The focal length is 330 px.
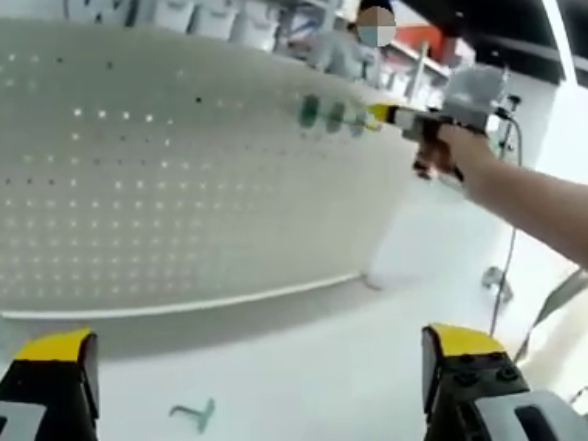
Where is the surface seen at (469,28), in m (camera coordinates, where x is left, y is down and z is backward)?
(-2.579, -2.555, -3.568)

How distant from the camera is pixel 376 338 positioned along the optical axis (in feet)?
1.73

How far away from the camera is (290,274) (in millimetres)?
566

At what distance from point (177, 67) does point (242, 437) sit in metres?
0.41

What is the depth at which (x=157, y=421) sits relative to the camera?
0.29 m

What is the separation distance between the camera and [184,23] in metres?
1.78

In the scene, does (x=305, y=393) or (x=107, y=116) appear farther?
(x=305, y=393)

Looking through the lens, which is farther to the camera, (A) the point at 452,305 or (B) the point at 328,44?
(B) the point at 328,44

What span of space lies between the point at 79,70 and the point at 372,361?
54.1 centimetres

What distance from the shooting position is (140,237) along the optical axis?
369 millimetres

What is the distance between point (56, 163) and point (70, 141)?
0.03 metres

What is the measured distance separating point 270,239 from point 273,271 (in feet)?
0.23

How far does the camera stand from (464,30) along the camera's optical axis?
144.54 inches

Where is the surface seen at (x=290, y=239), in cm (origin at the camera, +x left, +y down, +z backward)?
(0.6, 2.9, -51.9)

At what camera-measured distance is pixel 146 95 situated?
29.2 centimetres

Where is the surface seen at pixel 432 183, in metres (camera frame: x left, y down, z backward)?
(-0.857, -0.206, -1.894)

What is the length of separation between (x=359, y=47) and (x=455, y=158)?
5.107 ft

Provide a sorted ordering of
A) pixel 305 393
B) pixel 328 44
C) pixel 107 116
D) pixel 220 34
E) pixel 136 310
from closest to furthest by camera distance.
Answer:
pixel 107 116 < pixel 305 393 < pixel 136 310 < pixel 328 44 < pixel 220 34

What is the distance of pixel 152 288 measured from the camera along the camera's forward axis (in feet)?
1.37

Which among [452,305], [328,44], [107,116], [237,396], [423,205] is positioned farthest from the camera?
[328,44]

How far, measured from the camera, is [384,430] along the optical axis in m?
0.35

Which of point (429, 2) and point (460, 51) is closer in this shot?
point (429, 2)

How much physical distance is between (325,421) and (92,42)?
494 mm
